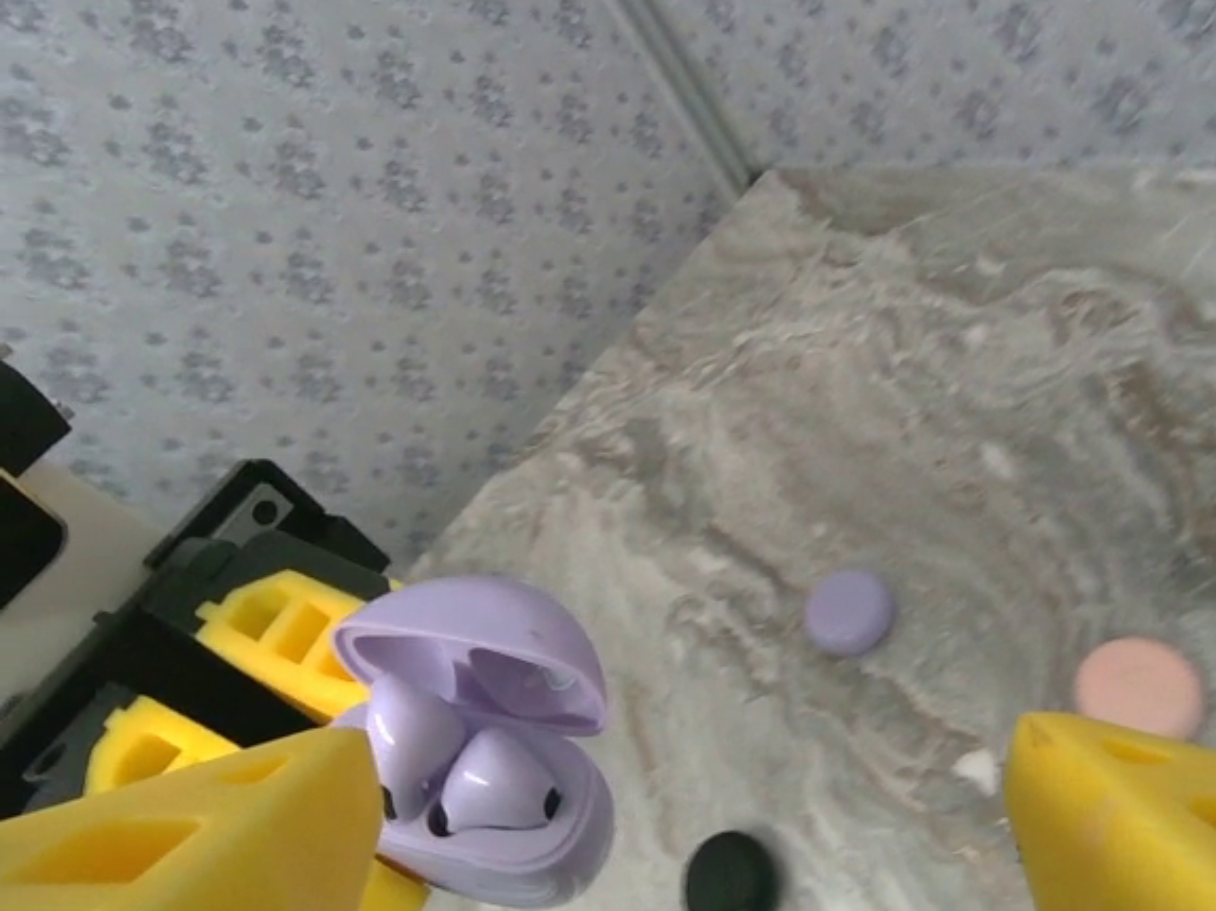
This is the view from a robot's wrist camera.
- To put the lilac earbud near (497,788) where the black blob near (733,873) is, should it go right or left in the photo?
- right
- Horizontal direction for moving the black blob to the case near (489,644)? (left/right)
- left
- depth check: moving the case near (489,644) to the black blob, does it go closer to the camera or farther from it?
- farther
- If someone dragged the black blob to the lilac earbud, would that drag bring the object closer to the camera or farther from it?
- closer
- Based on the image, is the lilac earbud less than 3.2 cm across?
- yes
